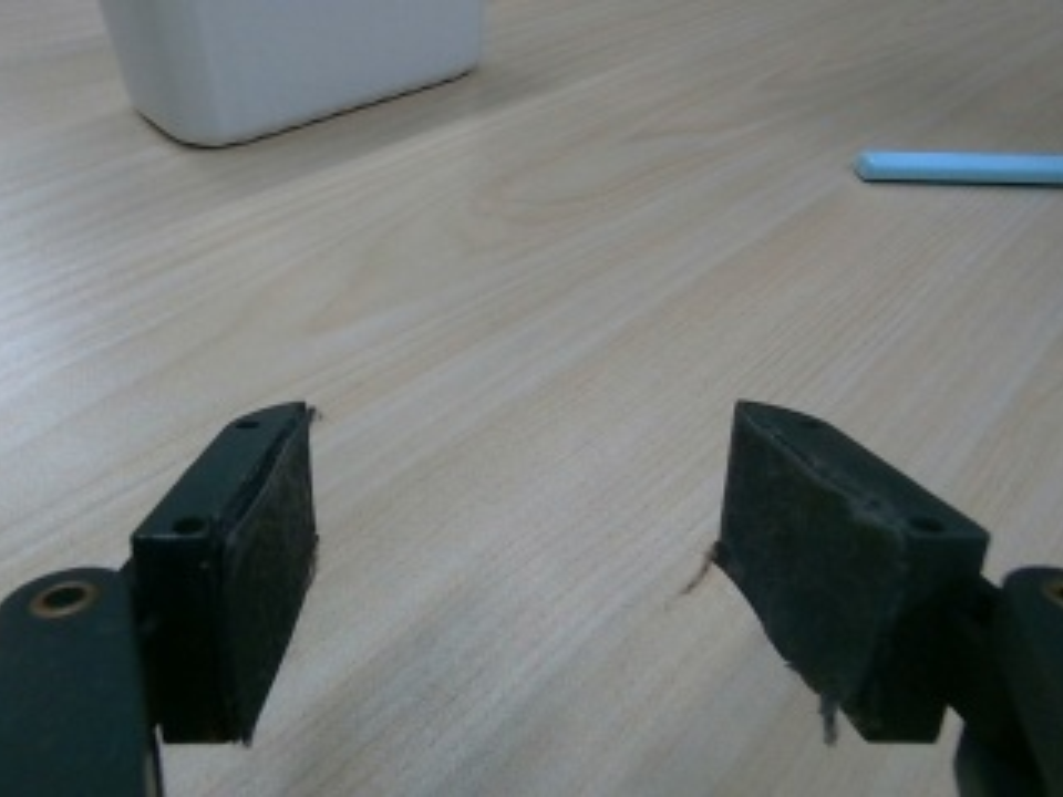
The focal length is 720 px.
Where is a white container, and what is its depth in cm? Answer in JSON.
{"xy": [290, 58], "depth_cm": 24.6}
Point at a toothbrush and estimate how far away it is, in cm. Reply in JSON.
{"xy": [1004, 164], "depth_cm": 25.2}
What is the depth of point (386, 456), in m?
0.157
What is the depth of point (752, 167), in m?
0.258
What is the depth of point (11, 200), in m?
0.226
